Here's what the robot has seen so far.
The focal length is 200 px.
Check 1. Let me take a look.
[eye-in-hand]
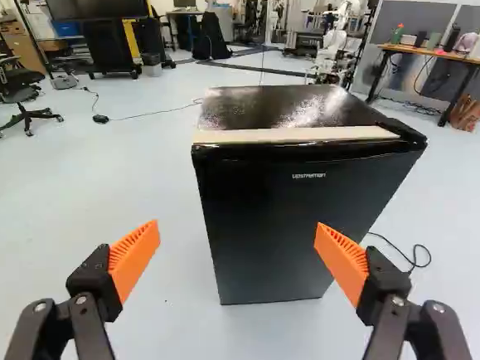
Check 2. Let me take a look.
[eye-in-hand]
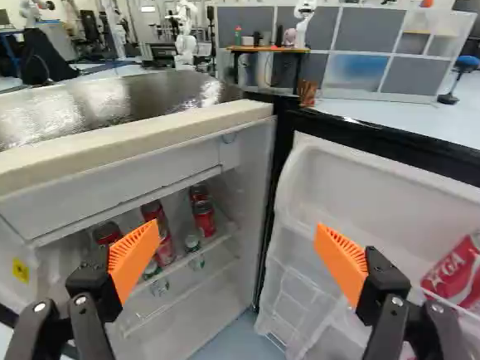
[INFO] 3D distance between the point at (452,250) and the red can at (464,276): 0.03 m
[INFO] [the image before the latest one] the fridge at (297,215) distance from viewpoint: 0.50 m
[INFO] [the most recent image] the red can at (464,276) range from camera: 0.23 m
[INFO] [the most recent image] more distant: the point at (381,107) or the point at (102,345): the point at (381,107)
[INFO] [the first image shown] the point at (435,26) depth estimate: 2.14 m
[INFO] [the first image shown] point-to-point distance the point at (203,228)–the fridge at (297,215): 0.79 m
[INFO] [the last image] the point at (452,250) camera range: 0.24 m
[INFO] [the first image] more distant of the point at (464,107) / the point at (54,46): the point at (54,46)
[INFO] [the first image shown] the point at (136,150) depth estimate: 1.83 m
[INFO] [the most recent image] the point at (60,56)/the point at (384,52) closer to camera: the point at (384,52)
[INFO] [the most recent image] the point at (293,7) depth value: 2.54 m
